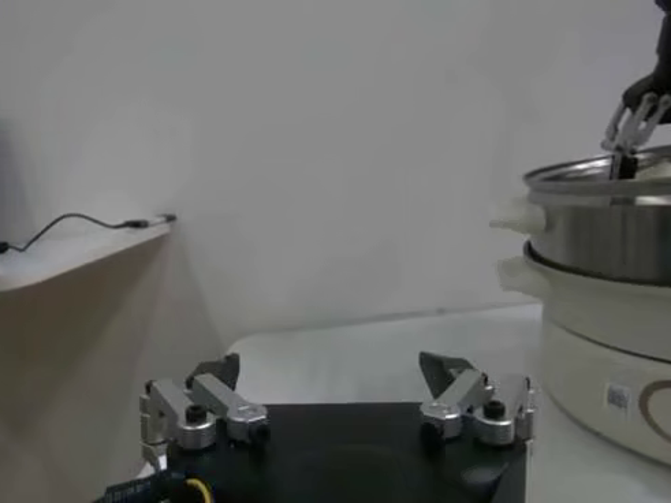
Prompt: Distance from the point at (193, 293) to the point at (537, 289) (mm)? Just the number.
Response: 555

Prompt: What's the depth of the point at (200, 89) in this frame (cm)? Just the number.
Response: 69.7

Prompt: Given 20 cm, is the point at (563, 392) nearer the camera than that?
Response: No.

